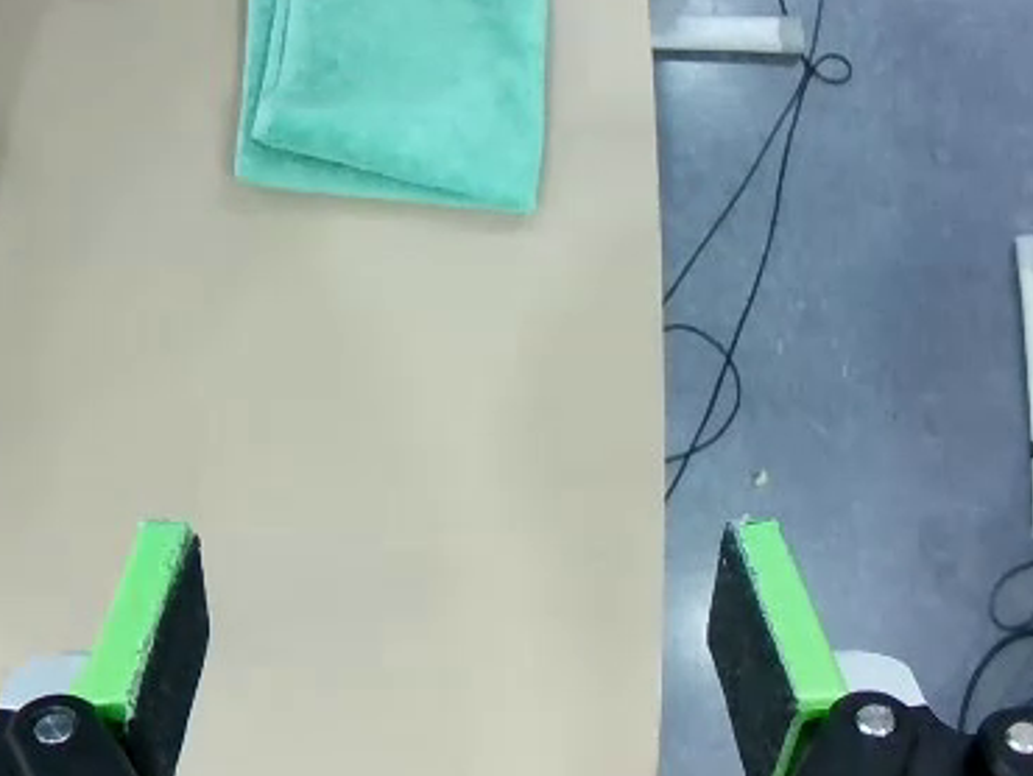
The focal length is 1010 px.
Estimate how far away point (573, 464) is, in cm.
57.8
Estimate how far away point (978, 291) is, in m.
1.510
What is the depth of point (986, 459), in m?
1.471
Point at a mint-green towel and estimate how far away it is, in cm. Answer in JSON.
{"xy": [392, 82], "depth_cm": 58.2}
